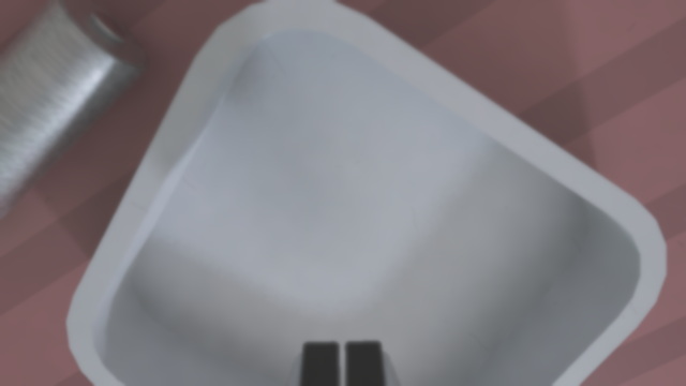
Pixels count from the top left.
**Question:** What depth would a depth sensor at the camera report for the tray at pixel [356, 224]?
**Answer:** 0.125 m

**Question:** Tell me the distance from the camera to the surface at [304, 201].
**Answer:** 0.123 m

**Question:** So how far away from us is the surface at [136, 54] in this picture?
**Answer:** 0.105 m

**Question:** Depth to the surface at [236, 288], please.
**Answer:** 0.131 m

**Question:** I'd like the distance from the camera to the surface at [179, 235].
**Answer:** 0.126 m

**Question:** Distance of the surface at [557, 52] from the lens?
**Answer:** 0.113 m

**Question:** Give me the range from the camera to the surface at [656, 61].
**Answer:** 0.114 m

